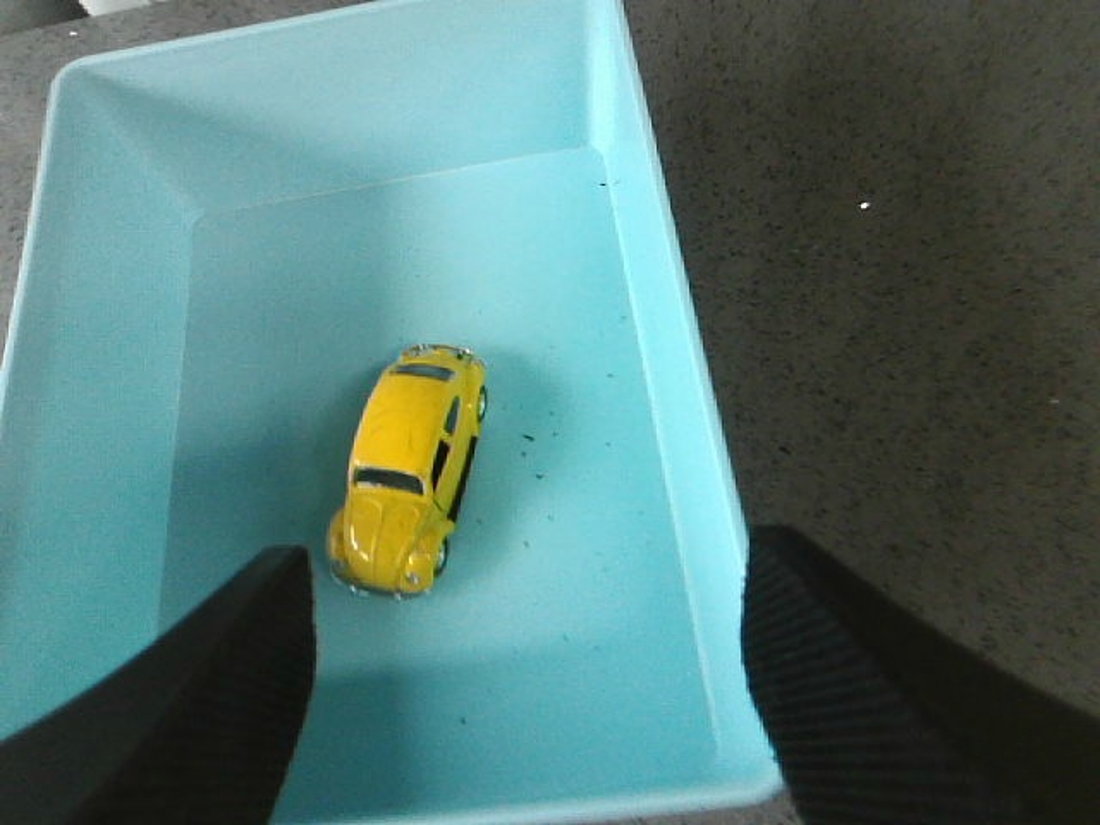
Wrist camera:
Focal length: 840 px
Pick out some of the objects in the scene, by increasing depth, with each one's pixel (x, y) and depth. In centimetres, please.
- yellow toy car: [418, 433]; 33.0 cm
- light blue bin: [232, 232]; 43.8 cm

